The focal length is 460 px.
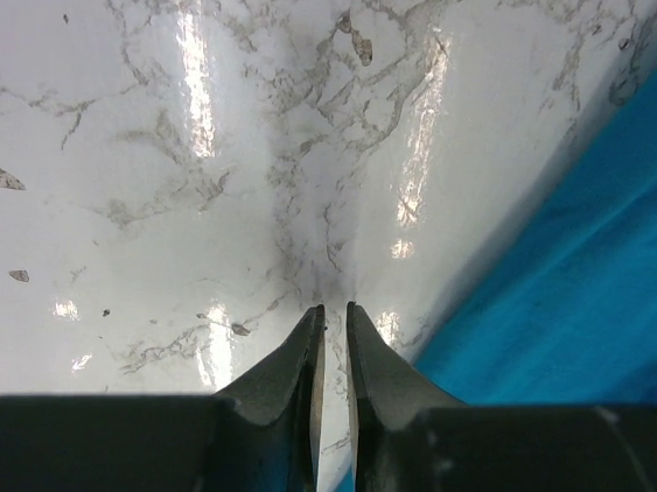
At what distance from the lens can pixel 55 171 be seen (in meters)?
0.126

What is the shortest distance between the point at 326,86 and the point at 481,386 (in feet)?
0.406

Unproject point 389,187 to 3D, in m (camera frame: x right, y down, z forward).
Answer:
(0.018, -0.017, 0.132)

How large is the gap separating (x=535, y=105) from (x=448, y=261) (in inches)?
2.07

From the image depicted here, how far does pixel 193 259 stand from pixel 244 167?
0.036 m

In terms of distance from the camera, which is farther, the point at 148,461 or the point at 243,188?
the point at 243,188

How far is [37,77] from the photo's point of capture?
0.371 feet

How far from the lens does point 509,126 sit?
0.124 m

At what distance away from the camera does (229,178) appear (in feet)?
0.424

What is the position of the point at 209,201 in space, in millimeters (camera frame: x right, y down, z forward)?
(-34, -13, 133)

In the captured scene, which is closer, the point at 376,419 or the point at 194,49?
the point at 376,419

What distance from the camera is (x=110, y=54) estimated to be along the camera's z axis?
111mm

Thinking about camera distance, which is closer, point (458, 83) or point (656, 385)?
point (458, 83)

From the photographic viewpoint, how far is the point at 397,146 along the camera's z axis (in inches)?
4.96

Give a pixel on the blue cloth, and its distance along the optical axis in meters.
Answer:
[589,260], 0.140 meters

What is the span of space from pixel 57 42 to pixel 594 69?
13.2 cm

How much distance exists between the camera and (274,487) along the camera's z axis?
0.056 m

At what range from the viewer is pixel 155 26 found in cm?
10.8
